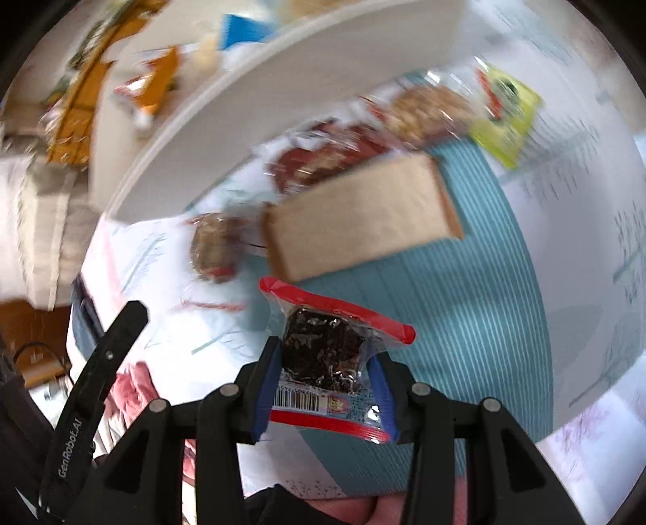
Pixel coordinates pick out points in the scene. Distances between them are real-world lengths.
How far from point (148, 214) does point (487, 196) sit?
0.234 meters

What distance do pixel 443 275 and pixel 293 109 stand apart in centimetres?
13.4

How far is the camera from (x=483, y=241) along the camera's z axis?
0.430ft

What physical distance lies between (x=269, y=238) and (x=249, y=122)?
0.251ft

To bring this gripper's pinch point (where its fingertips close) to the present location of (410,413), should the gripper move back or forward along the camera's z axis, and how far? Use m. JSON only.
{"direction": "back", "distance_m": 0.061}

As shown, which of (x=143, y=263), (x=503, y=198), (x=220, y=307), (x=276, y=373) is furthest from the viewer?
(x=143, y=263)

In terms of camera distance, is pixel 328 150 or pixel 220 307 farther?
pixel 220 307

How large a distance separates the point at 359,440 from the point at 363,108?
249mm

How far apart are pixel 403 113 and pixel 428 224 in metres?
0.070

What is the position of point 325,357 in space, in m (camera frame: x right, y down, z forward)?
(0.000, 0.037, 0.112)

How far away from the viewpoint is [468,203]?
13.1 centimetres

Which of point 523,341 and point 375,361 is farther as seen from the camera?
point 523,341

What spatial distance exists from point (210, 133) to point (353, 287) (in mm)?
128

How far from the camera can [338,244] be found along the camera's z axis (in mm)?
149

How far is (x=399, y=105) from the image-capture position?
0.120 metres

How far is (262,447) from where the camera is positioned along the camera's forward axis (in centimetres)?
21.9

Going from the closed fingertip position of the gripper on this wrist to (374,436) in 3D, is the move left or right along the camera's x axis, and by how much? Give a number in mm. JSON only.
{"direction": "right", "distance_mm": 25}

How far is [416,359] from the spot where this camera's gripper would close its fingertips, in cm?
7.0

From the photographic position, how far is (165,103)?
6.77 inches

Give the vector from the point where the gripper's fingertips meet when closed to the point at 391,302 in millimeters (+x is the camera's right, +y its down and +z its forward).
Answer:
(42, -21, 27)

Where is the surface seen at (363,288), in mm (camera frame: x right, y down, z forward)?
(25, 7, 160)

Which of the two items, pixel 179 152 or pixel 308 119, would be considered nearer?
pixel 179 152

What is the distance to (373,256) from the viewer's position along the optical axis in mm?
144

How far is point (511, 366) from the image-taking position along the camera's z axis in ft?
0.434

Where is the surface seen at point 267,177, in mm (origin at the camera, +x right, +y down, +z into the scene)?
(-43, -75, 170)

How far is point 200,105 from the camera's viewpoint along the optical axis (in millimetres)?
80

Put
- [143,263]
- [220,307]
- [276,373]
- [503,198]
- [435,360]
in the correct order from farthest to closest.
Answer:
[143,263] > [220,307] > [435,360] > [503,198] > [276,373]
